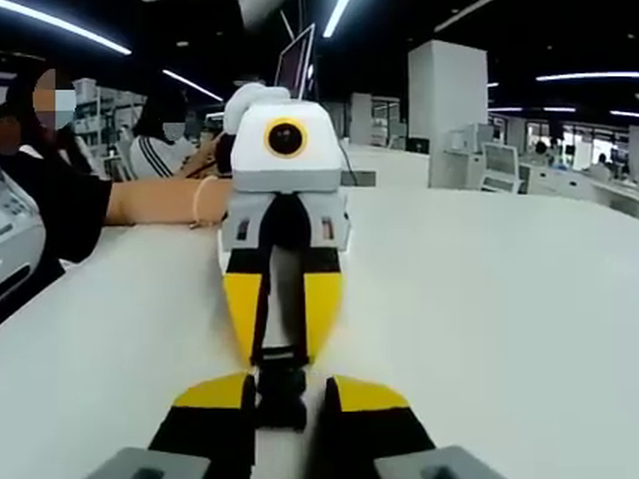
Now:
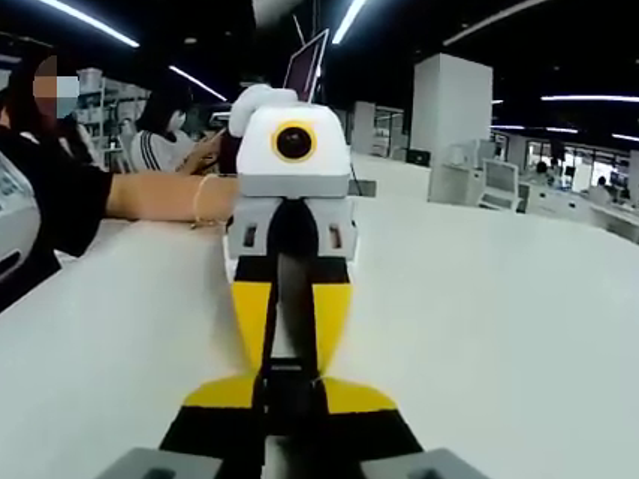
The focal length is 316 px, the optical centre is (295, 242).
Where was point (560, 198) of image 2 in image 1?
[561, 177]
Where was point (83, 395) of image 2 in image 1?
[89, 392]
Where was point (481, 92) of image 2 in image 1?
[475, 76]
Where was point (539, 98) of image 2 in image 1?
[535, 78]
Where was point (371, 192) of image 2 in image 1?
[371, 182]
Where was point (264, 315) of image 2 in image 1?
[254, 304]
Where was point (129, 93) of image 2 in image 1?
[125, 100]
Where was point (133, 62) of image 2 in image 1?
[127, 69]
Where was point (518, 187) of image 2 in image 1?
[519, 169]
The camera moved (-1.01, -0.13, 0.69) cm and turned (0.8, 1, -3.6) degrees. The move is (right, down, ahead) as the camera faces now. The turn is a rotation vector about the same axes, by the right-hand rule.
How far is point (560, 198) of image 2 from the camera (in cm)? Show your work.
Match in image 1: (561, 177)
Lens distortion: too large to triangulate
Depth ≈ 208.6 cm
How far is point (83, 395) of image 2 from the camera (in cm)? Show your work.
Match in image 1: (89, 392)
Lens distortion: too large to triangulate
Depth ≈ 10.3 cm
